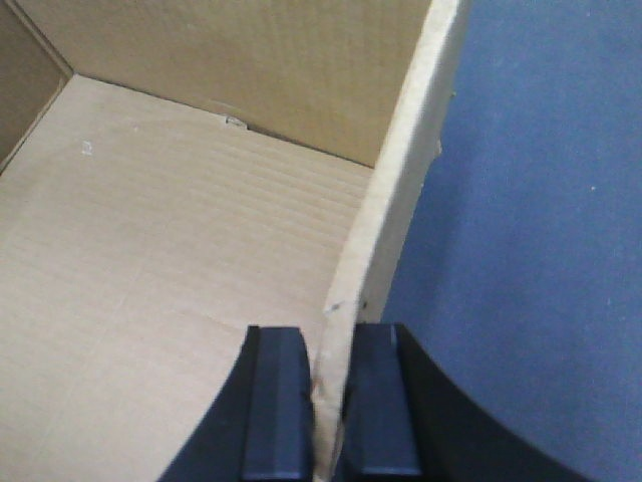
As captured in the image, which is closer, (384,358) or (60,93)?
(384,358)

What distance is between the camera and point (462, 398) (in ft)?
0.256

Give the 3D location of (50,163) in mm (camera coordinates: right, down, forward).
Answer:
(-192, -44, 360)

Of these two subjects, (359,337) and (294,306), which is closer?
(359,337)

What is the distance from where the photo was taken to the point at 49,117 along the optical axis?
37.7 cm

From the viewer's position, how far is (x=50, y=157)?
36.2cm

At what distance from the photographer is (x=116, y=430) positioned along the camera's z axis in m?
0.274

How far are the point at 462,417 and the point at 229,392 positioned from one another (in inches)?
1.50

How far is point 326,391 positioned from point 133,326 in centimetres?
23.9

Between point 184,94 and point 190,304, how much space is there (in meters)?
0.148

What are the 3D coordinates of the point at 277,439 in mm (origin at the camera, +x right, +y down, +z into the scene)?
(-6, 32, 74)

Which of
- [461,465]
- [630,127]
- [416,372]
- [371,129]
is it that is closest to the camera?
[461,465]

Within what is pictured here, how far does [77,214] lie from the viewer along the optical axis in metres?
0.337

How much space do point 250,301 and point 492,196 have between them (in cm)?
27.7

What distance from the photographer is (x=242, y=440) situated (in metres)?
0.073

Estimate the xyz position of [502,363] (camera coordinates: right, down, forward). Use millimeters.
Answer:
(149, 113, 407)

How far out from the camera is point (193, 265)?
0.310 metres

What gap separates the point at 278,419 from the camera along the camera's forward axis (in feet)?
0.255

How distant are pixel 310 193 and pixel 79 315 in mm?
161

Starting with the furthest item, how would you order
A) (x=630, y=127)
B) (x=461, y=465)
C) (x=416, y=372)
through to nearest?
(x=630, y=127) → (x=416, y=372) → (x=461, y=465)

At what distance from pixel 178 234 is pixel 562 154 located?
37.0cm

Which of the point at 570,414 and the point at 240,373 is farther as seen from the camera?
the point at 570,414

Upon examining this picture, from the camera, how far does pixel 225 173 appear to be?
0.336 metres
